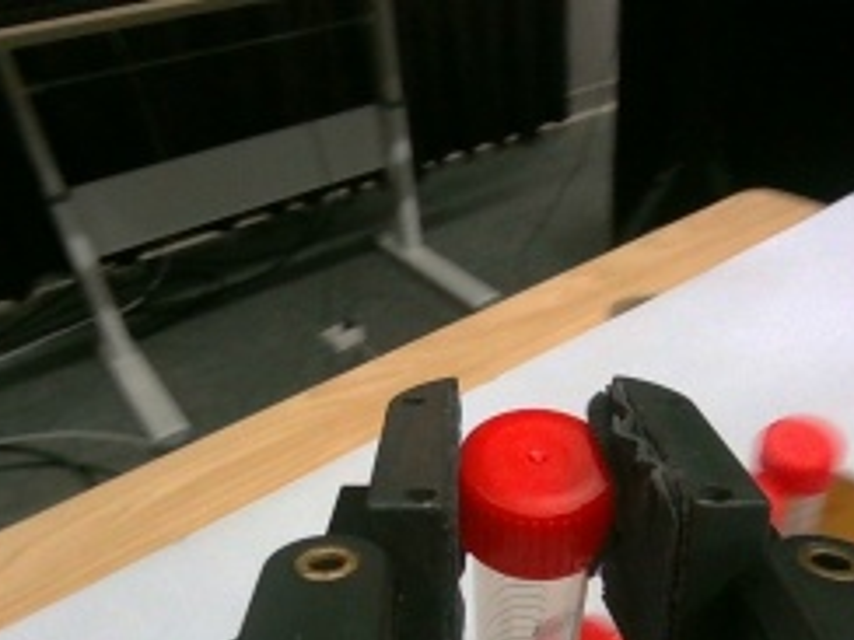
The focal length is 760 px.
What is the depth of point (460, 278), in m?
1.82
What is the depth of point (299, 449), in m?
0.46
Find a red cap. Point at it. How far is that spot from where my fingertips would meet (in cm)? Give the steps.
Where the fingertips would meet: pixel (526, 471), depth ≈ 11.4 cm
Red cap: pixel (537, 480), depth ≈ 8.5 cm
Forward = object depth - fingertip depth = 8.5 - 11.4 = -2.9 cm
Right of the fingertips ≈ -0.1 cm
Down from the fingertips ≈ -0.1 cm
Distance = √(forward² + right² + down²) = √((-2.9)² + (-0.1)² + (-0.1)²) = 2.9 cm
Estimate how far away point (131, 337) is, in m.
1.78
